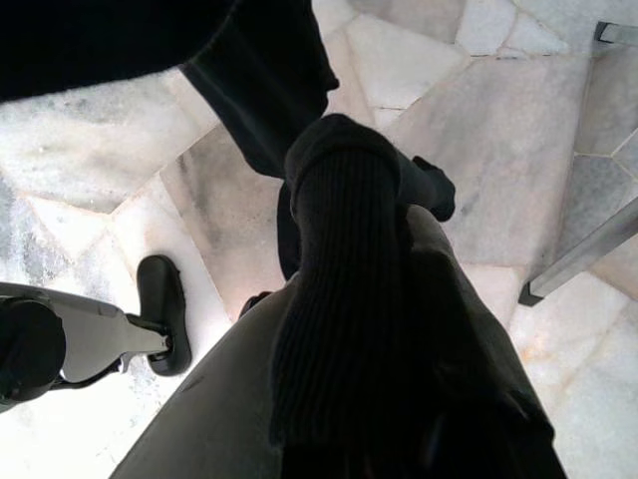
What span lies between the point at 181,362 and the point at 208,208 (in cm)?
24.2

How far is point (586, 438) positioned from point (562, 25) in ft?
2.016

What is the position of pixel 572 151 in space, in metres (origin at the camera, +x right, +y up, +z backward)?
(0.375, 0.121, -0.596)

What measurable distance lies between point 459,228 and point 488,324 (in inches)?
22.38

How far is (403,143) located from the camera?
2.029ft

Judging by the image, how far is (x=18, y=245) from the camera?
0.671m

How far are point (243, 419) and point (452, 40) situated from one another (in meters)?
0.658

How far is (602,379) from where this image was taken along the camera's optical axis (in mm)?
593

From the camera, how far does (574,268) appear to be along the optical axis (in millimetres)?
490

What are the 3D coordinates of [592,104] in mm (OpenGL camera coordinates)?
(404, 190, -595)

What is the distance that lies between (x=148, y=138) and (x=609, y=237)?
0.644 meters

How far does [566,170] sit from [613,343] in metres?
0.263

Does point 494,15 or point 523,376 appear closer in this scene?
point 523,376

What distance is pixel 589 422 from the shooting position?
59.6 centimetres

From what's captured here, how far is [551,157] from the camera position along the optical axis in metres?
0.599

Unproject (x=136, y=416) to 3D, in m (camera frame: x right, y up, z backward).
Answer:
(-0.297, -0.297, -0.652)

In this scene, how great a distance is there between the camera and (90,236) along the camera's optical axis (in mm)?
659

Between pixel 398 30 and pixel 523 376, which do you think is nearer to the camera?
pixel 523 376

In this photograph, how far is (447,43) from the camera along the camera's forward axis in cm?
61.5

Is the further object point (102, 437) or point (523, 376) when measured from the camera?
point (102, 437)

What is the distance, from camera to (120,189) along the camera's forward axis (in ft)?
2.145
